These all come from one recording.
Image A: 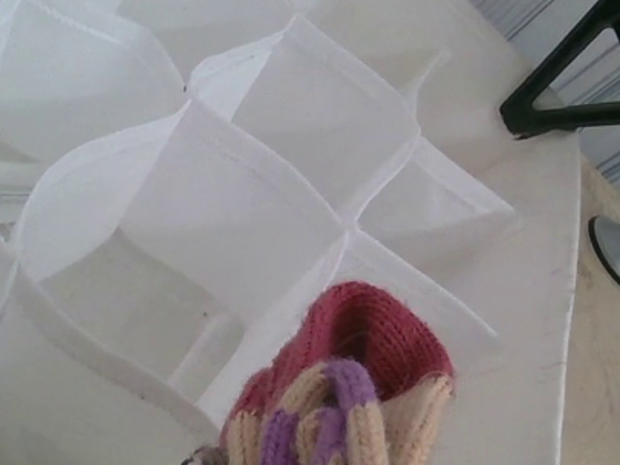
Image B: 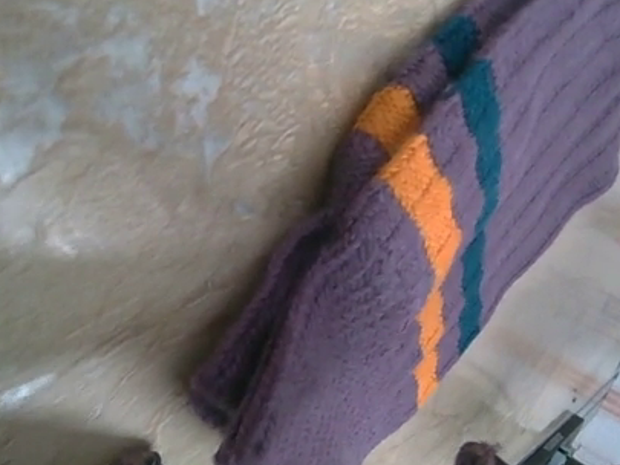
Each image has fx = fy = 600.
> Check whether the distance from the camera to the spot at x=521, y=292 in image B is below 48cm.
Yes.
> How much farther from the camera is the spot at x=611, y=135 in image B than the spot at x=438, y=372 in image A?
8.0cm.
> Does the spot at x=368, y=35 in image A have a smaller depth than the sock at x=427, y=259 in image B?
No.
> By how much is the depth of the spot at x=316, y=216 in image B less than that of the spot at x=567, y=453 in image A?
24.5cm.
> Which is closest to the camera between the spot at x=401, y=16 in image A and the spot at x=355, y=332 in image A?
The spot at x=355, y=332 in image A.
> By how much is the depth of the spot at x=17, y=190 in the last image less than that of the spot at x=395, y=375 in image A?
4.2cm.
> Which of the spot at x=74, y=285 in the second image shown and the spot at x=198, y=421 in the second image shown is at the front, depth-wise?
The spot at x=74, y=285 in the second image shown.
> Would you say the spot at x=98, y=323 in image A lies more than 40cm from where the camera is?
No.
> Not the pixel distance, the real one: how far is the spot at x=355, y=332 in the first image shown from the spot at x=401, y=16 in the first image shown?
22.0cm.
